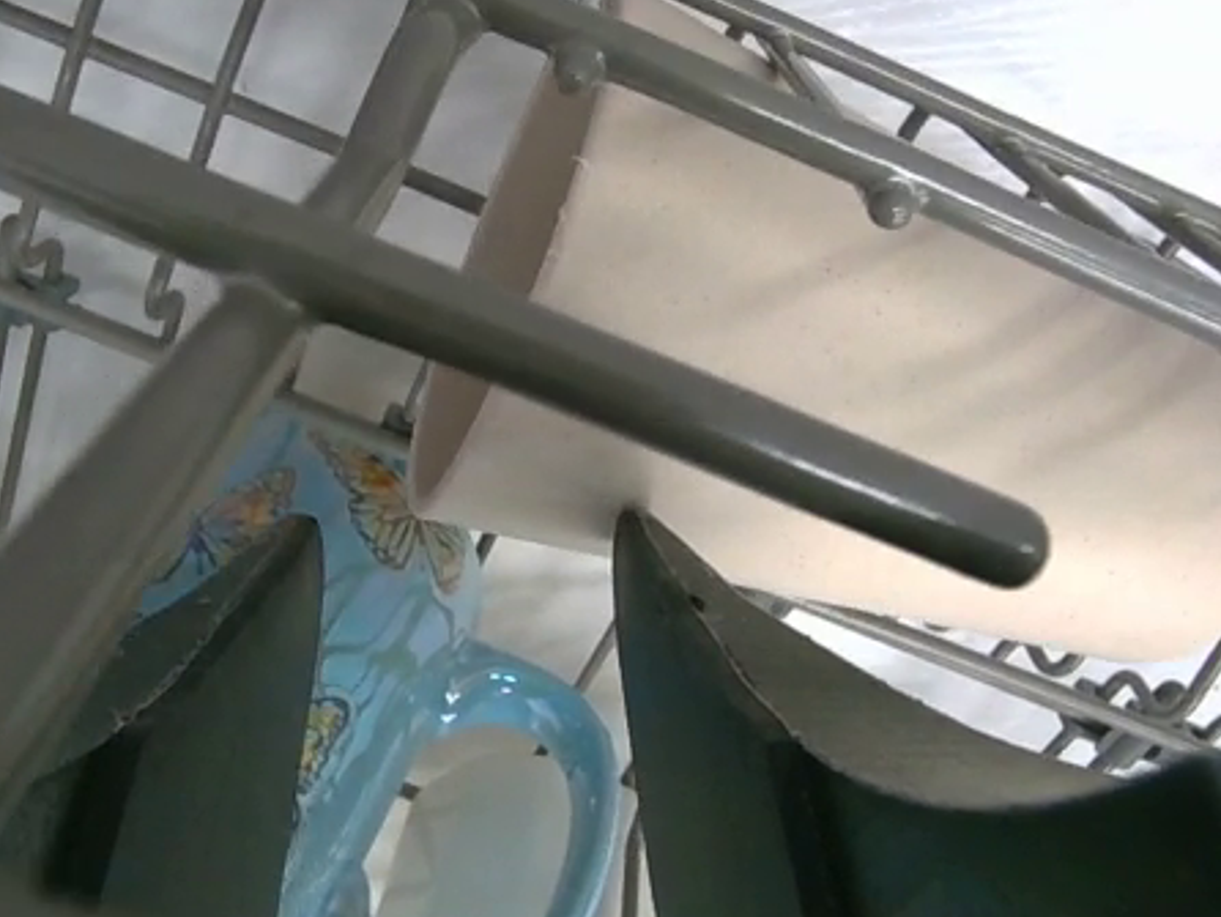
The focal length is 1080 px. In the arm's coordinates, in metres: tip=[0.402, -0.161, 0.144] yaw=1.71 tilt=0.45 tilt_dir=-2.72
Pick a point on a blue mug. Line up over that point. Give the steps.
Blue mug: at (403, 672)
Going straight down, the gripper lands at: (463, 511)
Gap right in the picture ≈ -0.015 m
Gap up in the picture ≈ -0.056 m
Picture right, in the arm's axes = (cos(yaw), sin(yaw)) = (cos(1.71), sin(1.71)) = (-0.139, 0.990)
Picture up, in the arm's axes = (-sin(yaw), cos(yaw)) = (-0.990, -0.139)
Move = gap right · picture right + gap up · picture up = -0.015 · (-0.139, 0.990) + (-0.056) · (-0.990, -0.139) = (0.058, -0.007) m
Goal = tip + move = (0.402, -0.161) + (0.058, -0.007) = (0.460, -0.168) m
Distance to move = √(0.058² + (-0.007)²) = 0.058 m
Already lined up (within 0.02 m)? 0.058 ≥ 0.02, so no
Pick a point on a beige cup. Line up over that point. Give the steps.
Beige cup: at (636, 220)
Going straight down, the gripper lands at: (463, 511)
Gap right in the picture ≈ 0.021 m
Gap up in the picture ≈ 0.044 m
Picture right, in the arm's axes = (cos(yaw), sin(yaw)) = (cos(1.71), sin(1.71)) = (-0.139, 0.990)
Picture up, in the arm's axes = (-sin(yaw), cos(yaw)) = (-0.990, -0.139)
Move = gap right · picture right + gap up · picture up = 0.021 · (-0.139, 0.990) + 0.044 · (-0.990, -0.139) = (-0.046, 0.015) m
Goal = tip + move = (0.402, -0.161) + (-0.046, 0.015) = (0.356, -0.146) m
Distance to move = √((-0.046)² + 0.015²) = 0.048 m
Already lined up (within 0.02 m)? 0.048 ≥ 0.02, so no
